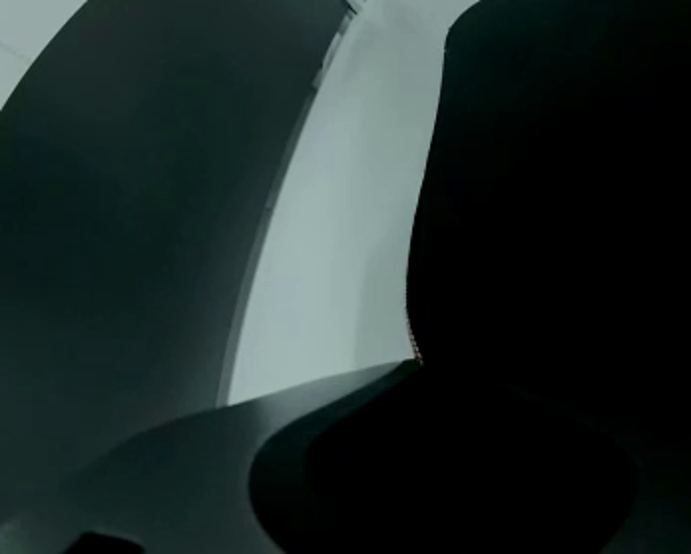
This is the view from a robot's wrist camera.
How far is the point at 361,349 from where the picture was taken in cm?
17.1 centimetres
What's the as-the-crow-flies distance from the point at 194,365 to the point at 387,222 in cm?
22.0 centimetres
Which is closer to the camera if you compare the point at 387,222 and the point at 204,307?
the point at 387,222
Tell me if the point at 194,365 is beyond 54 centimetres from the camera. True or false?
false
